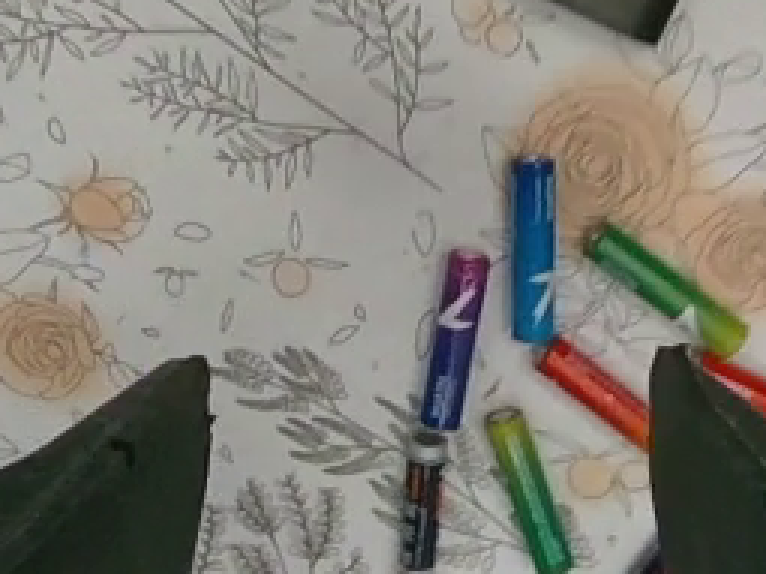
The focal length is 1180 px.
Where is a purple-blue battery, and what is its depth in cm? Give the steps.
Location: (449, 371)
Edge pixels: (437, 427), (470, 250)
Apparent size = sqrt((470 - 437)^2 + (427 - 250)^2) = 180 px
Real size: about 4.4 cm
Distance = focal length * real size / apparent size = 1180 * 4.4 / 180 = 28.8 cm
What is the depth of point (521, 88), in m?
0.27
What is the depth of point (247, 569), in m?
0.30
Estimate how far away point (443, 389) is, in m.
0.28
